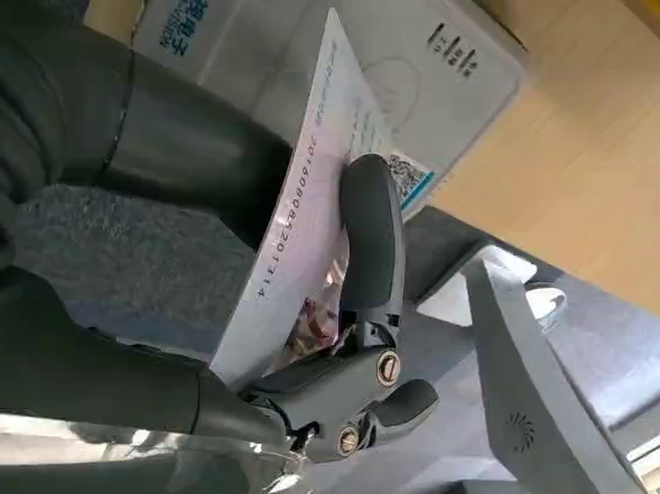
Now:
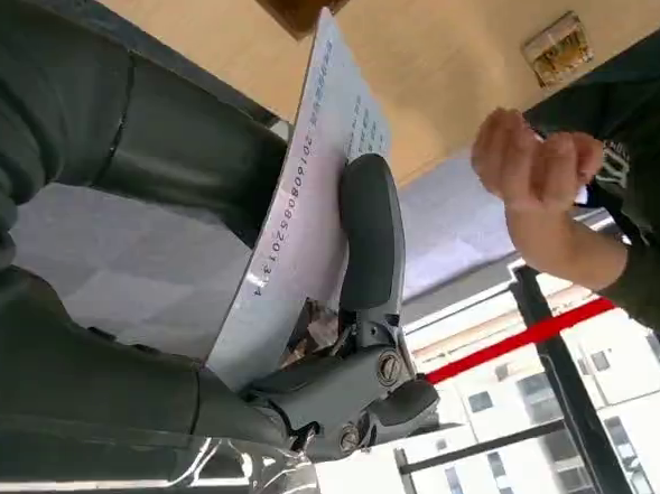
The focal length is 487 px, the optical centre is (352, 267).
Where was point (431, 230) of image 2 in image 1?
[622, 351]
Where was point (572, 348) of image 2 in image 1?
out of view
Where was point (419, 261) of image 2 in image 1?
[610, 388]
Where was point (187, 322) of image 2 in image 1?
[365, 489]
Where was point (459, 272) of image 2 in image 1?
out of view
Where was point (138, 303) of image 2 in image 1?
[317, 475]
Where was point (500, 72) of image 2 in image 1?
out of view
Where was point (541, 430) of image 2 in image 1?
out of view
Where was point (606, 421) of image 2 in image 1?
out of view
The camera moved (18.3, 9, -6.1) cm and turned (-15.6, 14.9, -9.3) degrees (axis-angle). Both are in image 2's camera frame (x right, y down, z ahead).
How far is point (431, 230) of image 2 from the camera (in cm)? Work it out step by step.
Same point in image 1: (622, 351)
Lens distortion: small
With the camera's turn undone = (622, 351) rotated by (15.6, -14.9, 9.3) degrees = (467, 244)
Parallax in x = 467 - 431 = 36 px
Pixels from centre = 467 - 352 = 115 px
Depth = (focal length · move right - pixels from centre · move ahead) / parallax = (487 · 18.3 - 115 · (-6.1)) / 36 = (8912.1 - (-701.5)) / 36 = 9613.6 / 36 = 267.0 cm
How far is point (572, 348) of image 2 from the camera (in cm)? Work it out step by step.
Same point in image 1: out of view, so can't triangulate
Depth ≈ 299.5 cm
